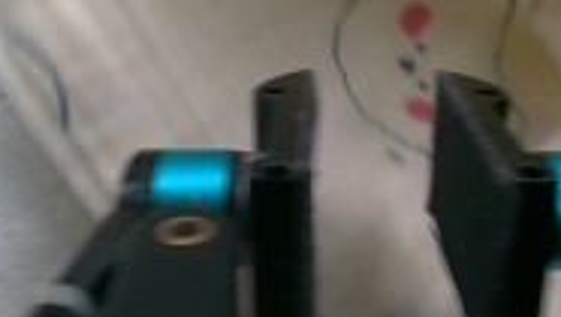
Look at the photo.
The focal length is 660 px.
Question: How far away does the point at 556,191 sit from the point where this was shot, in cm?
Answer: It's about 7.4 centimeters away.

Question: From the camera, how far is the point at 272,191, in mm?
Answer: Somewhere near 74 millimeters.

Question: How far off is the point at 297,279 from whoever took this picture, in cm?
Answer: 7.7 centimeters or so.

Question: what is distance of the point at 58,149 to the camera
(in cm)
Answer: I'd say 11.1 centimeters.

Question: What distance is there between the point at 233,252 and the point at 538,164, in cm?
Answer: Looks like 3.7 centimeters.

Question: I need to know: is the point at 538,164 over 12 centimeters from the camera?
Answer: no

